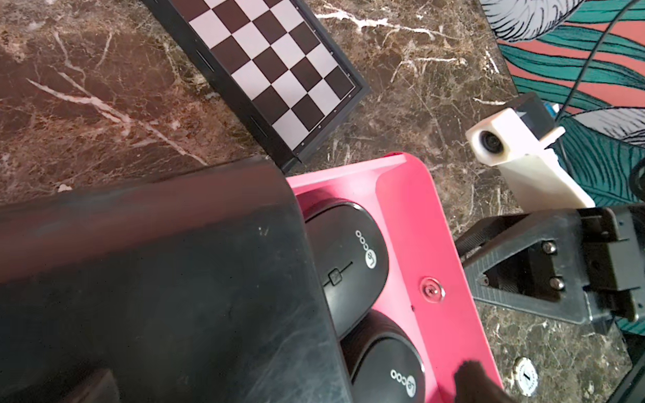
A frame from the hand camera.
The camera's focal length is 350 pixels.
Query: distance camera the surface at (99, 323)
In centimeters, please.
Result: 9.5
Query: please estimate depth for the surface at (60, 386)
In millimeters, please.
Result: 88
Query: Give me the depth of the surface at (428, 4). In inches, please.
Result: 20.8
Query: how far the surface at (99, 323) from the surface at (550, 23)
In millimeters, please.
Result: 736
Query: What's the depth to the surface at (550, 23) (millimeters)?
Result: 606
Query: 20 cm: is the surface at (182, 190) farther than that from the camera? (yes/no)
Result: No.
